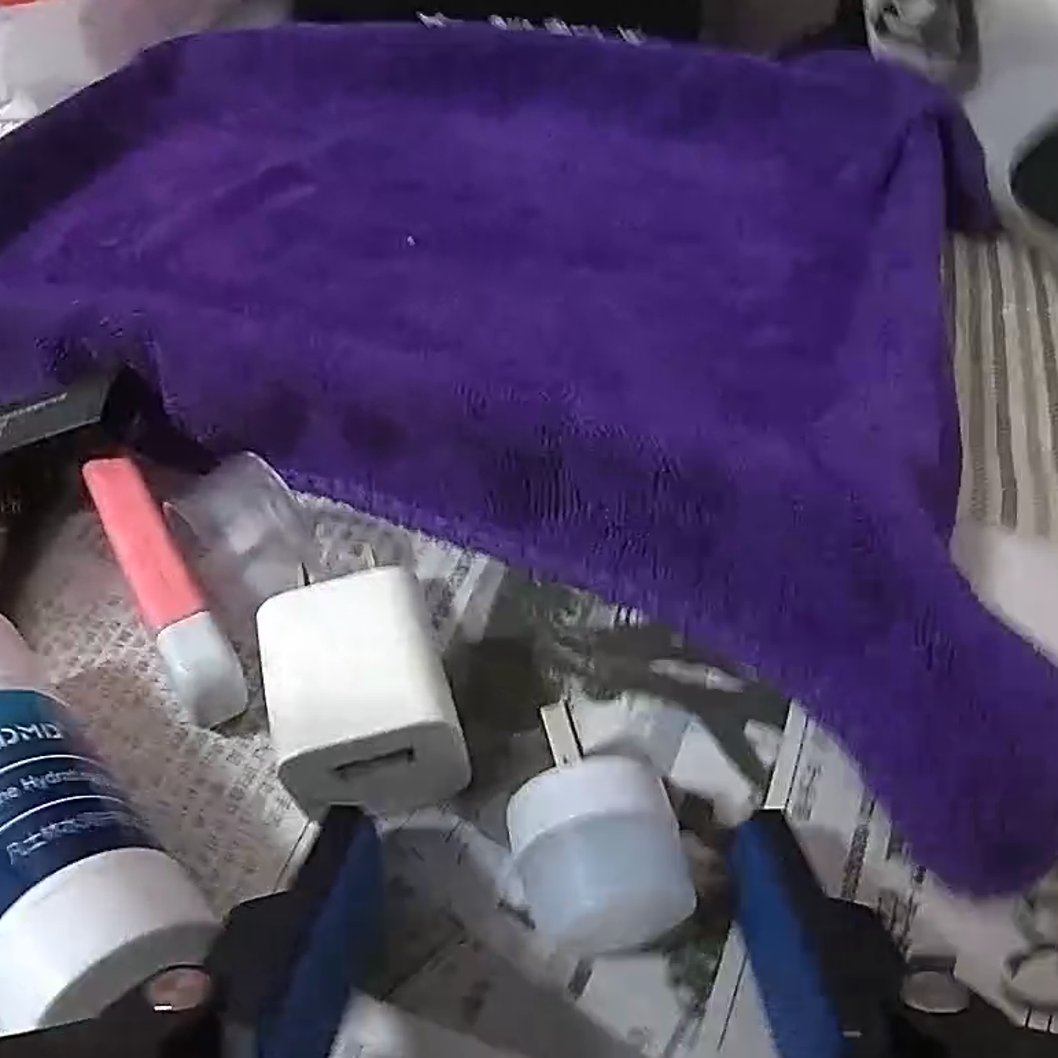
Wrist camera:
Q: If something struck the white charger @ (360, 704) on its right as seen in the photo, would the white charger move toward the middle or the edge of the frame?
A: the edge
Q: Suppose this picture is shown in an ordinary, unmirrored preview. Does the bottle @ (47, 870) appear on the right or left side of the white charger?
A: left
